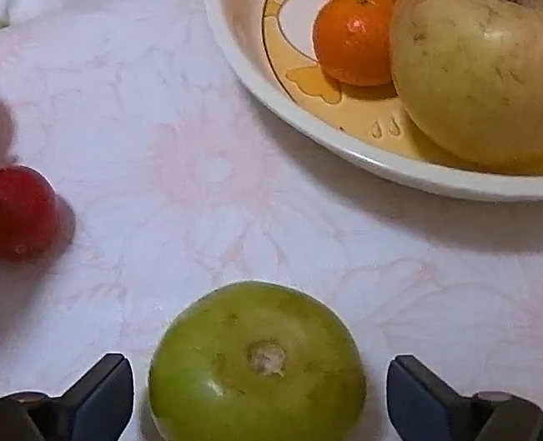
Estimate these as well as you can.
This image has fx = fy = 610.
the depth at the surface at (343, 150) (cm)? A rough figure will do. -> 18 centimetres
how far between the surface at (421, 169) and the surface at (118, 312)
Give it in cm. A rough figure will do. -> 10 centimetres
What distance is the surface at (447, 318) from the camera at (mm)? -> 183 millimetres
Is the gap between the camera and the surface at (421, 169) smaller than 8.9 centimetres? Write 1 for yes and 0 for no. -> 0
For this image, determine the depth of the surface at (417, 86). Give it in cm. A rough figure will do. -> 17 centimetres
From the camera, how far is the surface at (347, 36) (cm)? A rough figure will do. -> 20 centimetres
